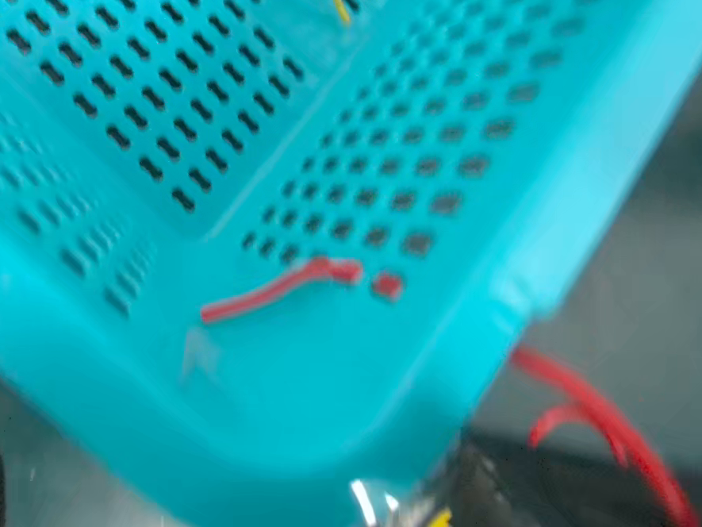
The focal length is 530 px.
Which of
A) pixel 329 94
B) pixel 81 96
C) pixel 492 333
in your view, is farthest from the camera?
pixel 329 94

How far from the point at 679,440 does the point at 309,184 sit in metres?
0.19

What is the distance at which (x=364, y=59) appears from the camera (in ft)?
0.65

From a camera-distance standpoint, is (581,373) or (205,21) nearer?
(205,21)

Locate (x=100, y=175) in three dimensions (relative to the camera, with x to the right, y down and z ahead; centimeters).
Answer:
(-8.0, -2.6, 15.7)

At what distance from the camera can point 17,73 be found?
0.489ft

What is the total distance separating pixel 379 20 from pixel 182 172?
0.312 ft

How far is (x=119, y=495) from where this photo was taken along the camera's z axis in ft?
0.56

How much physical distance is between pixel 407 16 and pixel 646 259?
0.469ft

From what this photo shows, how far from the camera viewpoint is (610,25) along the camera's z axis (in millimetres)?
117

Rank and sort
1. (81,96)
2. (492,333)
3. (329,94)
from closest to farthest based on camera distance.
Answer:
(492,333), (81,96), (329,94)

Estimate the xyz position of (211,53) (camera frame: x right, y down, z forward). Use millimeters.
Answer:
(-50, -71, 180)

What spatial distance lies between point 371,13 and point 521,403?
15.1cm

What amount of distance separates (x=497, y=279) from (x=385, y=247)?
2.6 centimetres

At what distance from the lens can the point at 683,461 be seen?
10.47 inches

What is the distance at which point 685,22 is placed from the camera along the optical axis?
0.12m

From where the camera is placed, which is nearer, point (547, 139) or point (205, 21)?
point (547, 139)

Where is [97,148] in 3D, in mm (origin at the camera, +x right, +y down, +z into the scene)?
(-84, -35, 161)

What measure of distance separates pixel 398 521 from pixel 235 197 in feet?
0.40

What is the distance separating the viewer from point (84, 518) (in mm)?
167

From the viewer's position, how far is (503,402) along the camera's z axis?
0.23 m

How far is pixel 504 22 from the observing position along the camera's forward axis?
145mm
